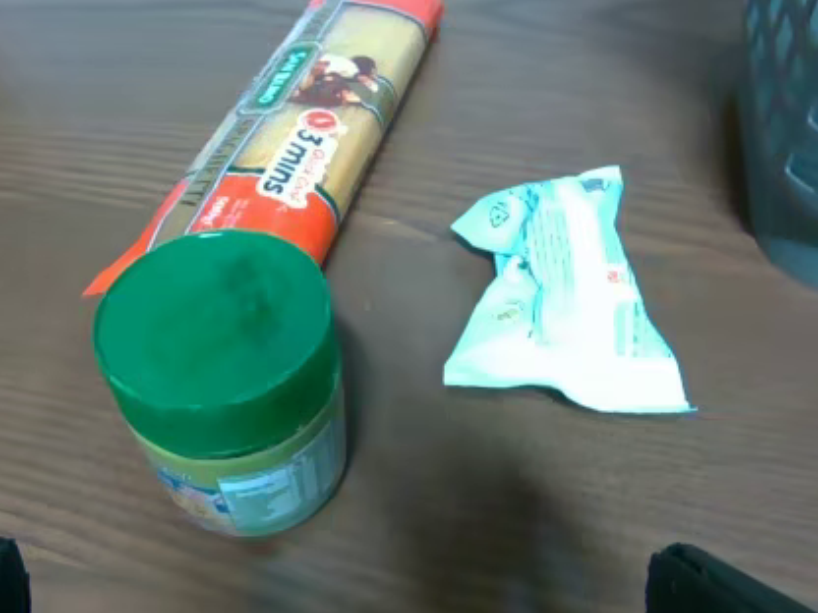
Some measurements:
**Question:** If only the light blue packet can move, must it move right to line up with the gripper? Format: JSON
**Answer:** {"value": false}

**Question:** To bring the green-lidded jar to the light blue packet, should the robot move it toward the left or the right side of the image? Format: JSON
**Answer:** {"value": "right"}

